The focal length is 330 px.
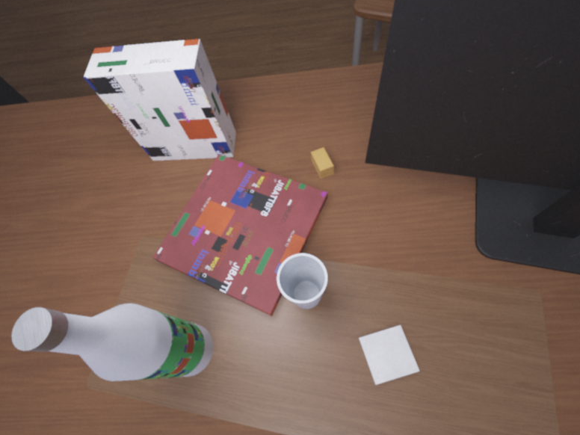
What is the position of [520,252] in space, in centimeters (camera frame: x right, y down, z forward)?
(35.5, 5.4, 50.9)

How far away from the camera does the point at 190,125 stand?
0.568 m

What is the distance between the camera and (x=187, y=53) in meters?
0.474

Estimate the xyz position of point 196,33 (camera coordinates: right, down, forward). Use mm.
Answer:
(-538, -1059, 1881)

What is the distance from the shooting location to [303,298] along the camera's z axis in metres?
0.518

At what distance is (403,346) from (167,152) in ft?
1.770

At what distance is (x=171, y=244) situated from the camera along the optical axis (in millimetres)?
562

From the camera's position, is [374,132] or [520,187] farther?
[520,187]

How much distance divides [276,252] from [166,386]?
0.260m

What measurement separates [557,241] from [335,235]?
1.112ft

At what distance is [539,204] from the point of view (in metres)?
0.538

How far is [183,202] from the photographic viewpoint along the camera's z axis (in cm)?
62.1

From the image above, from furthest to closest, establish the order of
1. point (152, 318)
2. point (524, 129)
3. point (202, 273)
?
point (202, 273)
point (524, 129)
point (152, 318)

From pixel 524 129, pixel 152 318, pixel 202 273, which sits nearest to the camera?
pixel 152 318

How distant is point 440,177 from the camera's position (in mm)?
587

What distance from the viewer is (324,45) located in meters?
1.731

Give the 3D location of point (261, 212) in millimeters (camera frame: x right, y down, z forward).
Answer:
(-51, -8, 571)

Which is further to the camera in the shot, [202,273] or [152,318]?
[202,273]

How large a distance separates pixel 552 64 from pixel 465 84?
0.229 feet

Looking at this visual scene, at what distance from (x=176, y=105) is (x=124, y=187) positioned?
227 millimetres

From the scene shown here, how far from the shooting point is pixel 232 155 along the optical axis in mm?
649

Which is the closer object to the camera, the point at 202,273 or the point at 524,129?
the point at 524,129

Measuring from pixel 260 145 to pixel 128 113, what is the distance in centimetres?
24.1
